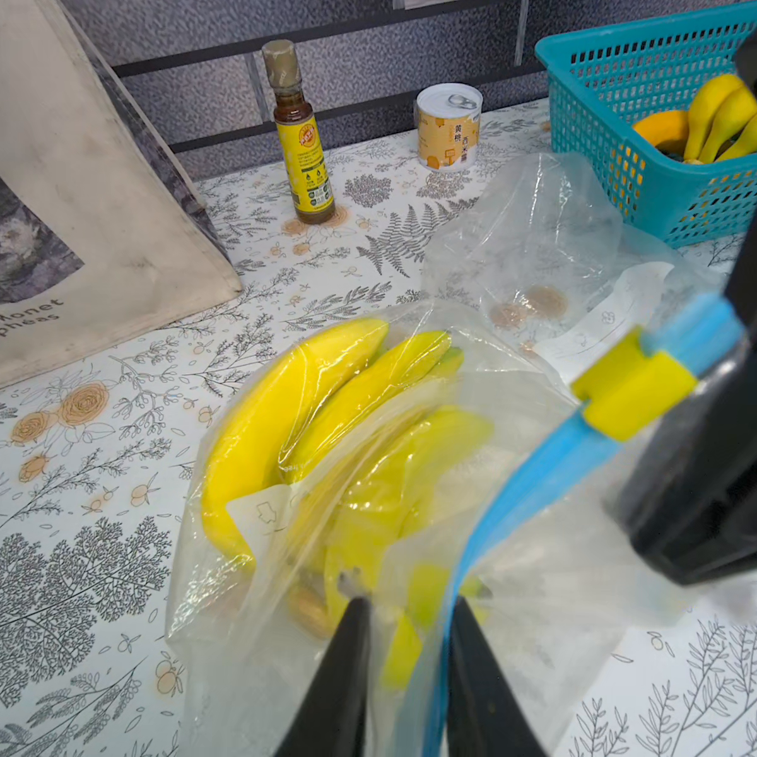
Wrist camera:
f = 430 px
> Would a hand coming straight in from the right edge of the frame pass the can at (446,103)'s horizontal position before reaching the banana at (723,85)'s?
no
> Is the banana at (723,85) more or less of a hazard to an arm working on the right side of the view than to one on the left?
more
